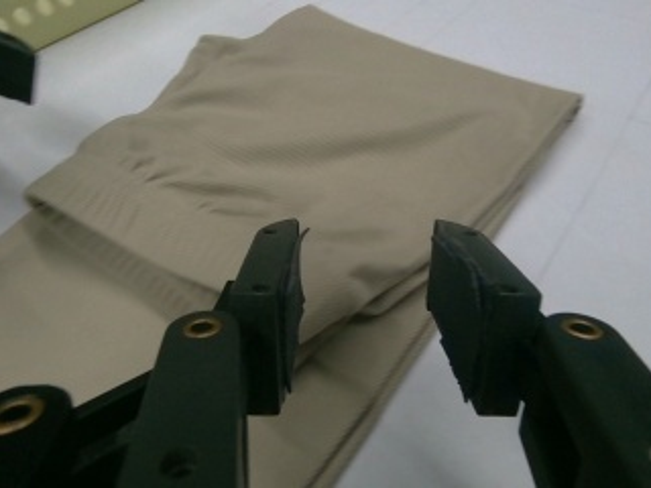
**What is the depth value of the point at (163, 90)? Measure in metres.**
0.244

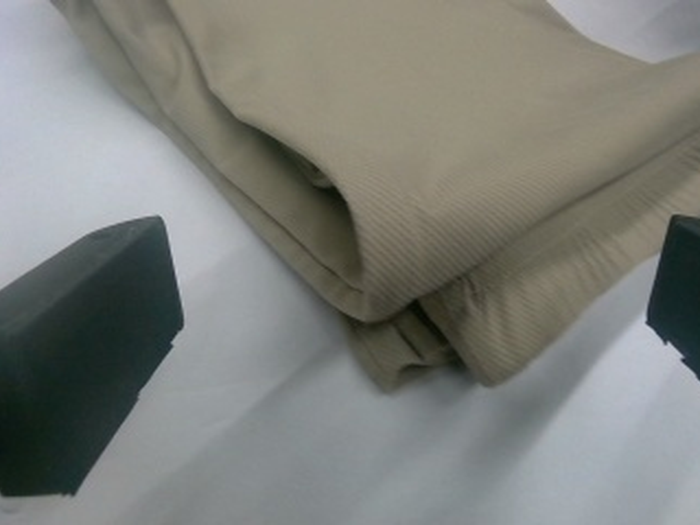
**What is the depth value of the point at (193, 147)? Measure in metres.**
0.156

